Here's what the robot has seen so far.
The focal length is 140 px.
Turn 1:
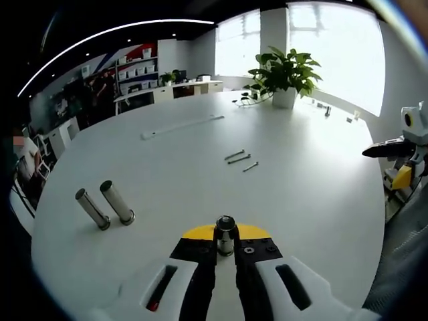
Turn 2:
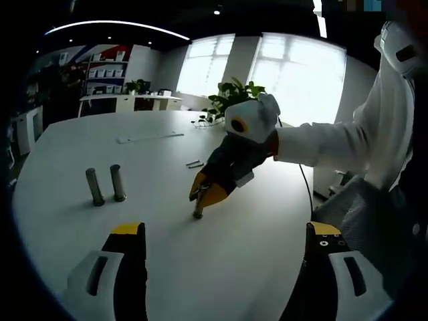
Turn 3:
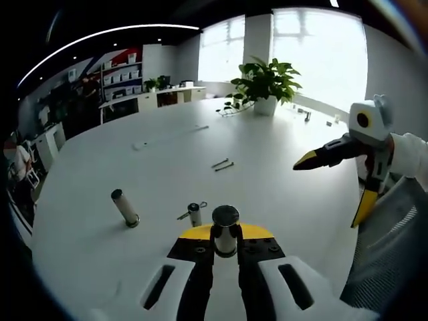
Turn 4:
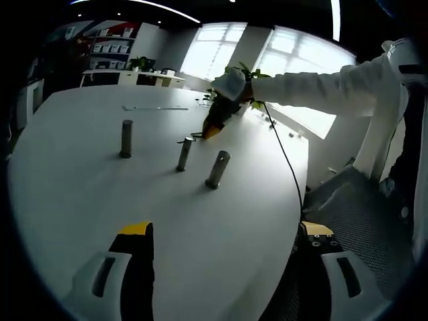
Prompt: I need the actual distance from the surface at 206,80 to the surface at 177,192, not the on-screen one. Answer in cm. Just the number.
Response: 361.5

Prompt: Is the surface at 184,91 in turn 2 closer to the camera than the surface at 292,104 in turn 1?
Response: no

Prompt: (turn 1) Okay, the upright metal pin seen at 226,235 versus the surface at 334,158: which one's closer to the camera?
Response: upright metal pin seen at 226,235

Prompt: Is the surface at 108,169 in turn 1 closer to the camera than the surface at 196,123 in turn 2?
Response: yes

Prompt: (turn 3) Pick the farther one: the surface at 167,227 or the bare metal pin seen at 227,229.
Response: surface at 167,227

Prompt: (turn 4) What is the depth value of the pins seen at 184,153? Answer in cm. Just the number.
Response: 23.0

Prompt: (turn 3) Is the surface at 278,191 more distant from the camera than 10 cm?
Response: yes

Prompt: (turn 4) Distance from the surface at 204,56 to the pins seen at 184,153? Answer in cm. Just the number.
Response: 401.5

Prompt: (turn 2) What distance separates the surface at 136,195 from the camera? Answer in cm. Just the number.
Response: 22.7

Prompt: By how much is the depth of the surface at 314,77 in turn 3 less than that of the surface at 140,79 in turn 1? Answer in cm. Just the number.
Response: 192.3

